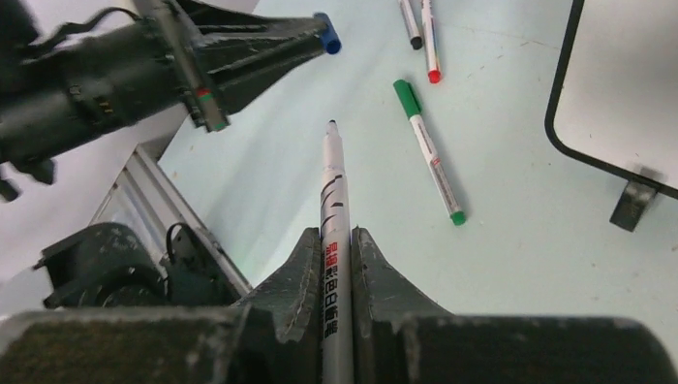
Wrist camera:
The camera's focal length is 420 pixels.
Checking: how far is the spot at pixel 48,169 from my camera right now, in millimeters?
269 millimeters, roughly.
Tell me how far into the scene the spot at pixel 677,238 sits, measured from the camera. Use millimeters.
Depth: 231 millimeters.
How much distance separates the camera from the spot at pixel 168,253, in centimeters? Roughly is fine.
Around 47 centimeters.
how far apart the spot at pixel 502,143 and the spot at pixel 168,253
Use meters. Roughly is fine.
They're about 0.37 meters apart.
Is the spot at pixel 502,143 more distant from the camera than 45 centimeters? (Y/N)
N.
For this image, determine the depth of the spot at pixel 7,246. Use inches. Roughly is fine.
Maybe 23 inches.
